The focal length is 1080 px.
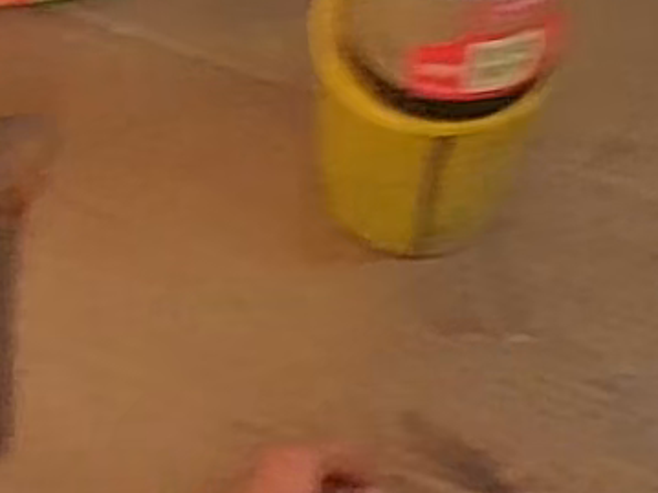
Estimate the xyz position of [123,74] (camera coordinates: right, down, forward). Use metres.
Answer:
(-0.114, -0.095, 0.585)

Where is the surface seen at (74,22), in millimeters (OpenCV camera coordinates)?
(-145, -127, 599)

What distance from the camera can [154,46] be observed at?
0.589 meters

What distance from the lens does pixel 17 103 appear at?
1.908 ft

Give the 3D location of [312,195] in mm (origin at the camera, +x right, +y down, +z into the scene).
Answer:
(-9, -27, 556)

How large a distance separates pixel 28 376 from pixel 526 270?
0.256 meters

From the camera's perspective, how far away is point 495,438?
520 millimetres

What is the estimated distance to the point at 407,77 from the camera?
41.2 centimetres

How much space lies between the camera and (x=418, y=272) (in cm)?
54.7

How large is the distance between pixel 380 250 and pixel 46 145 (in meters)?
0.189

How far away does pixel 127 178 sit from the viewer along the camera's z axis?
564 mm

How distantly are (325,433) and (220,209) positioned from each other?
0.127 metres

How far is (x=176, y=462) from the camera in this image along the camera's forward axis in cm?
51.2

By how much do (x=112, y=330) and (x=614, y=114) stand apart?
300 millimetres

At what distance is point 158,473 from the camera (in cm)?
51.0

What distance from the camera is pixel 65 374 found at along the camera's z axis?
524 millimetres

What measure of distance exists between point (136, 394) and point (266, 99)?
0.170m
